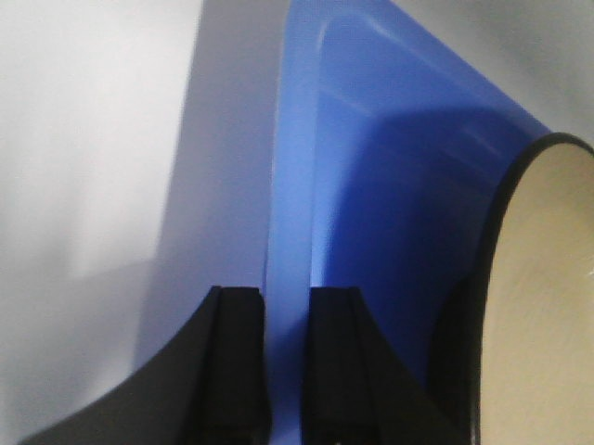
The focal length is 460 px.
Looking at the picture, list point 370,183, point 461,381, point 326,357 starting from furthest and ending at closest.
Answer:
point 370,183, point 461,381, point 326,357

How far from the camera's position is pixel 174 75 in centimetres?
17.0

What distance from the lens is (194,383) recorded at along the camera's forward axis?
0.068 m

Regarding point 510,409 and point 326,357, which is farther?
point 510,409

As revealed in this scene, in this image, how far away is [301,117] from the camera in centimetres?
11.6

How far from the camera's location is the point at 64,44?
0.151 metres

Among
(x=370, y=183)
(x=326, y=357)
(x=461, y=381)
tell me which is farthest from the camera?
(x=370, y=183)

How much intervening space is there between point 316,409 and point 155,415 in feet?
0.076

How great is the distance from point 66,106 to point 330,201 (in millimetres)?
98

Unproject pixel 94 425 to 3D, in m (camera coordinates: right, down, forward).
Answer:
(-0.026, 0.030, 0.061)

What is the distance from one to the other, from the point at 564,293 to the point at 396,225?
0.100m

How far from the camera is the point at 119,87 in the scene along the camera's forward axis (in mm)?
159

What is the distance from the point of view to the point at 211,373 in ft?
0.253

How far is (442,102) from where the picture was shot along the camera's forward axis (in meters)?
0.208

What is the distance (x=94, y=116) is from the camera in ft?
0.504

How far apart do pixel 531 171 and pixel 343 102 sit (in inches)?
2.90

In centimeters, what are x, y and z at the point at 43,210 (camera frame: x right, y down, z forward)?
(-7.4, 0.3, 14.1)

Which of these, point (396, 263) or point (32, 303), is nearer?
point (32, 303)

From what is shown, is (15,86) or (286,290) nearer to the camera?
(286,290)

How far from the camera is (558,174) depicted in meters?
0.189

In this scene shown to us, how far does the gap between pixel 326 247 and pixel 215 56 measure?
0.087 meters

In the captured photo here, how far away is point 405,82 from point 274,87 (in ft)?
0.181

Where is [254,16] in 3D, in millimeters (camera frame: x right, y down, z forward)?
(-13, -78, 192)
